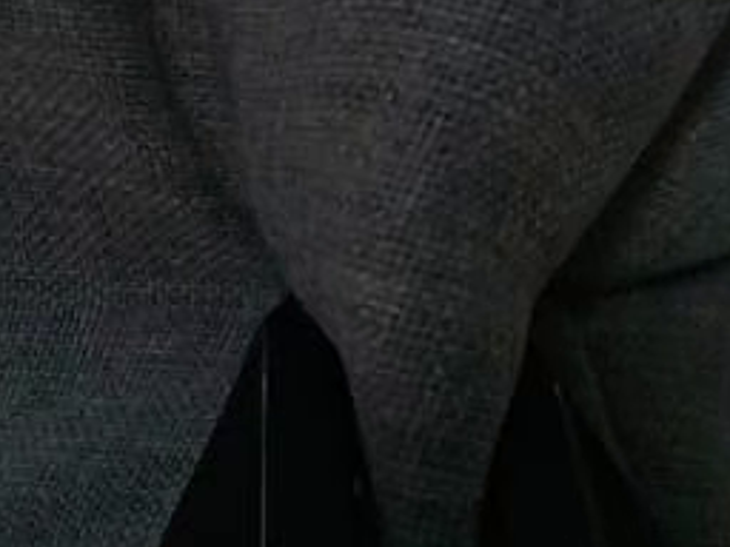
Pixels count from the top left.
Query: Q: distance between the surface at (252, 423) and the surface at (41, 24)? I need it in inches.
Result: Roughly 2 inches in a straight line.
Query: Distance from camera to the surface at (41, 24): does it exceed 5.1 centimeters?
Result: yes
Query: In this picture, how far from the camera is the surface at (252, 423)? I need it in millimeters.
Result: 79 millimeters or so.
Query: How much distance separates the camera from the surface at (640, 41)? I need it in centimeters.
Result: It's about 8 centimeters away.
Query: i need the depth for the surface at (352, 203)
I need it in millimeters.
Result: It's 77 millimeters away.
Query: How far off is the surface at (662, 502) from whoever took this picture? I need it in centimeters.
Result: About 10 centimeters from the camera.
